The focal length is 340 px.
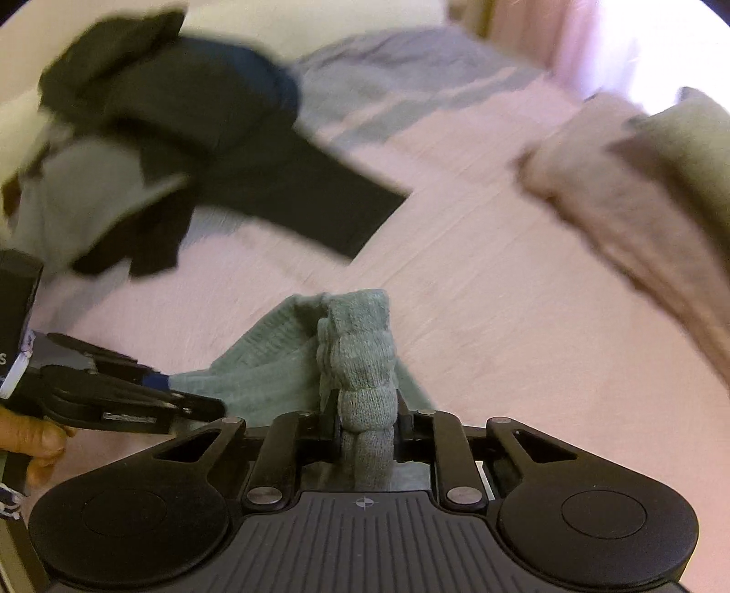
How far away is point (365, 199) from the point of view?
42.5 centimetres

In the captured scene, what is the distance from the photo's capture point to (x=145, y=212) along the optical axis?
38.3 cm

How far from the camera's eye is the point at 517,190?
1.530 ft

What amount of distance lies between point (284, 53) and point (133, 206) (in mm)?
571

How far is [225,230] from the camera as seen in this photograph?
1.267ft

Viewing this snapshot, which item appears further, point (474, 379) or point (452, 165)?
point (452, 165)

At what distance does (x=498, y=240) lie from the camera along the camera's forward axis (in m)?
0.409

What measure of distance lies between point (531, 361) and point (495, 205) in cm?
24.0

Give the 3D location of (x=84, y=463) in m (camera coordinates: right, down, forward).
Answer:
(-0.280, 0.153, 0.244)

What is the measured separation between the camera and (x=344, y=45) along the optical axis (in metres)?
0.681

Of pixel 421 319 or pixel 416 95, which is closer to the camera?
pixel 421 319

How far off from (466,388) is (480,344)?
5.2cm

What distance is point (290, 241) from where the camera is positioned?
0.386 m

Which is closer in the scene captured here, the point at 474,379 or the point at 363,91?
the point at 474,379

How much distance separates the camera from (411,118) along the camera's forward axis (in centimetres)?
55.1

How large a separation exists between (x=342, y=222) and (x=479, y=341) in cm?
21.3

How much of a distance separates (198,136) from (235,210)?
114mm

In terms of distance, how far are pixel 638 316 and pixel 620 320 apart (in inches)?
1.72

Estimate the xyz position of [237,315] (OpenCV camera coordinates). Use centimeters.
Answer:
(-11.7, 0.0, 32.7)

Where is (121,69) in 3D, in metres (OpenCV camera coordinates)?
(-0.318, -0.336, 0.285)

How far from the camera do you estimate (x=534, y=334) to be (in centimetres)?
34.3
